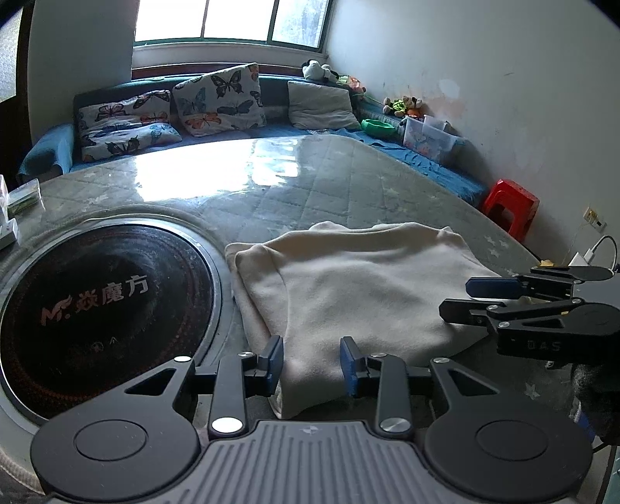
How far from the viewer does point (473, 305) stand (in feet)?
0.618

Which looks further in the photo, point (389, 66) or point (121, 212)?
point (389, 66)

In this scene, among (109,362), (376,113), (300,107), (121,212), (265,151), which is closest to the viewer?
(109,362)

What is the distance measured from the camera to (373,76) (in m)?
2.224

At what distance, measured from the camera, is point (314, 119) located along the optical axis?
1980 millimetres

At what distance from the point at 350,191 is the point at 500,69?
2033 millimetres

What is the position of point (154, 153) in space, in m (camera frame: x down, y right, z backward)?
(-0.221, -0.293, -0.441)

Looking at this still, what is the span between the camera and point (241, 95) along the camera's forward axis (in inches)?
65.06

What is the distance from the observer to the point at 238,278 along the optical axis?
0.232m

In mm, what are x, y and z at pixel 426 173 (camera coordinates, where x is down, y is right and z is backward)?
(-622, 705, -1612)

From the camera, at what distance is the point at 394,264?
269 millimetres

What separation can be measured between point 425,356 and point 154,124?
1.796 m

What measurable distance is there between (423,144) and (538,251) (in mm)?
1146

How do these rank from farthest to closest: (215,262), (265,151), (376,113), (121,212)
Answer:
(376,113)
(265,151)
(121,212)
(215,262)

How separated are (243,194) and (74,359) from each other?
0.933 ft

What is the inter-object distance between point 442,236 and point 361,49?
9.452 ft

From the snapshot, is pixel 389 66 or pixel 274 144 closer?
pixel 274 144

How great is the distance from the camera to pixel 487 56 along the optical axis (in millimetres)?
1336

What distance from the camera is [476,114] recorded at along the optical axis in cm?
163.0

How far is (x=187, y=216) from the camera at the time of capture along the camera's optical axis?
0.308 metres

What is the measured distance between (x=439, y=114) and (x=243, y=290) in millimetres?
2347

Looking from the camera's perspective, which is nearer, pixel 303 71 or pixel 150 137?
pixel 150 137

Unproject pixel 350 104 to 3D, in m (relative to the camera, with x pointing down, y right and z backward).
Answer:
(-1.464, 0.328, -2.171)
